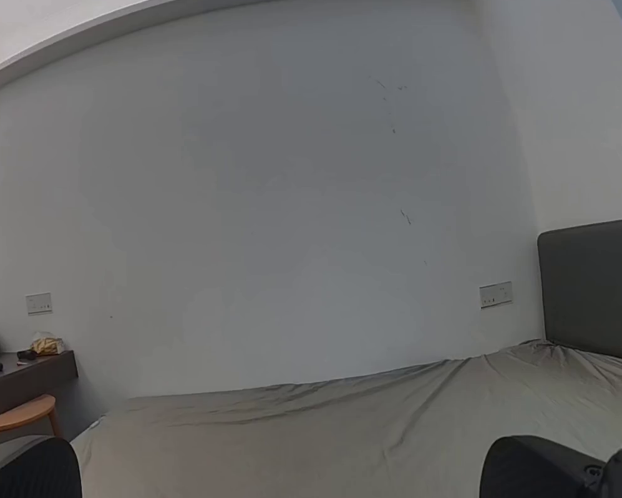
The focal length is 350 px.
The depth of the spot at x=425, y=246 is 4.9 feet.
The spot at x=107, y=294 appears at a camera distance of 4.7 feet.
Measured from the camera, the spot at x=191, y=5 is 4.7 feet away.
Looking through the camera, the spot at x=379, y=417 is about 3.3 feet away.
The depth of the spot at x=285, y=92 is 4.9 feet.
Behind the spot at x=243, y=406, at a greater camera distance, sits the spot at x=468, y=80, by 1.0 feet.
